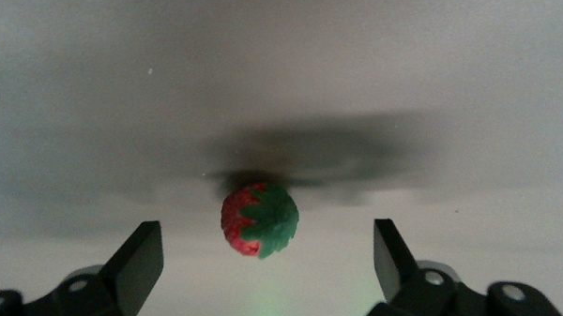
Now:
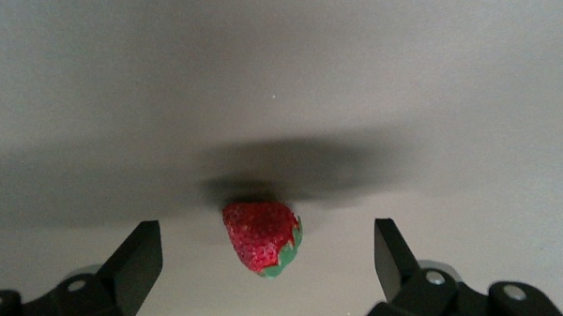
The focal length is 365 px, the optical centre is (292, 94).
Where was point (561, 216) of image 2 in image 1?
out of view
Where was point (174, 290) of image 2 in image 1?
[522, 126]
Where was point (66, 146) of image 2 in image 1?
out of view
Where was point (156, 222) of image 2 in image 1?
on the gripper
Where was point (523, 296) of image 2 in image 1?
on the gripper
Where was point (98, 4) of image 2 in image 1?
out of view
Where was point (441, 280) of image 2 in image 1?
on the gripper
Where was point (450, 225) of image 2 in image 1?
out of view
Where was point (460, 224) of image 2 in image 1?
out of view
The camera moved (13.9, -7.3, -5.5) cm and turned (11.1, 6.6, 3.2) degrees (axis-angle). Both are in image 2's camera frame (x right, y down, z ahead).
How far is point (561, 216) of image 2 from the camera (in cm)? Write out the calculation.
Match in image 1: out of view, so can't triangulate
Depth by eye ≈ 19.9 cm
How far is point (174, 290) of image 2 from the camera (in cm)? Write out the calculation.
Match in image 1: (522, 126)
Lens distortion: small
Corrected for the turn = (522, 126) rotated by (-11.1, -6.6, -3.2) degrees = (476, 183)
Disparity in x = 476 - 174 = 302 px
Pixels from centre = 476 - 292 = 184 px
Depth = (focal length * move right - pixels from centre * move ahead) / disparity = (365 * 13.9 - 184 * (-5.5)) / 302 = (5073.5 - (-1012)) / 302 = 6085.5 / 302 = 20.2 cm
